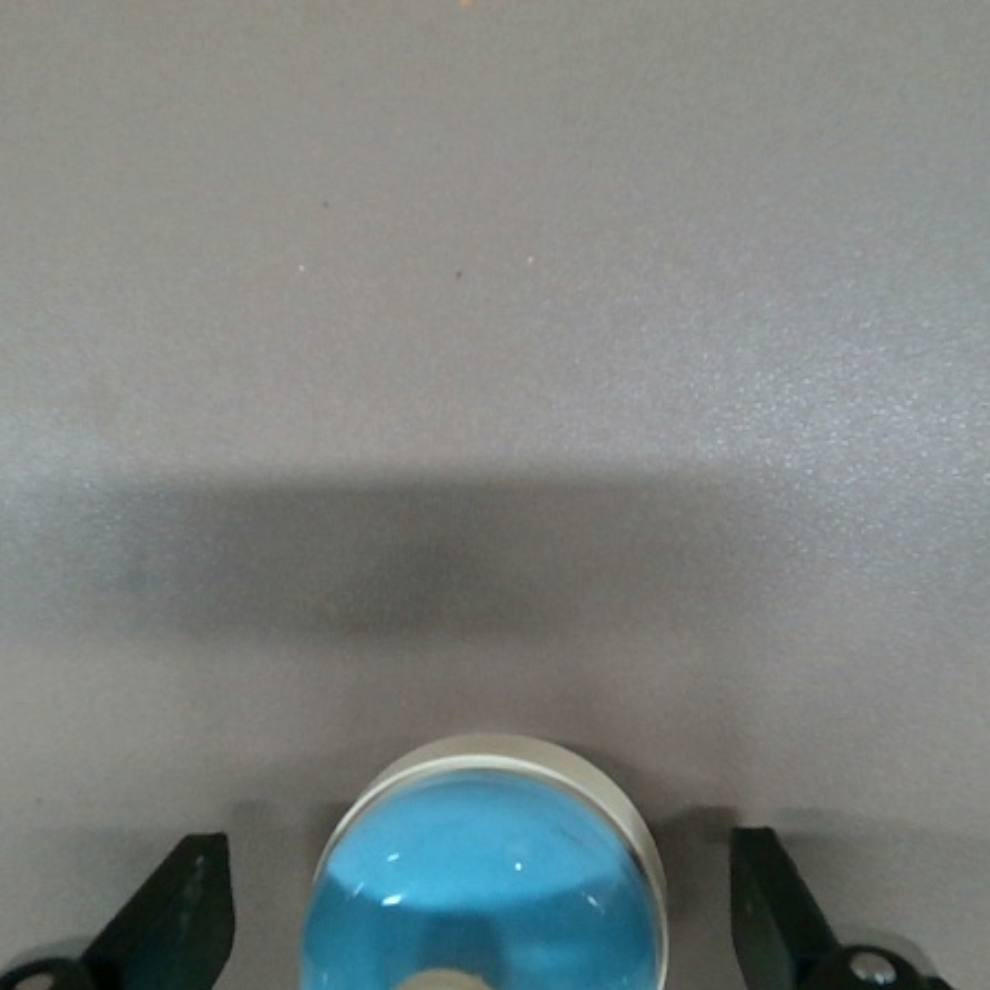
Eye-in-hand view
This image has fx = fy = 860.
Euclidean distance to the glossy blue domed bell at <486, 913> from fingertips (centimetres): 4
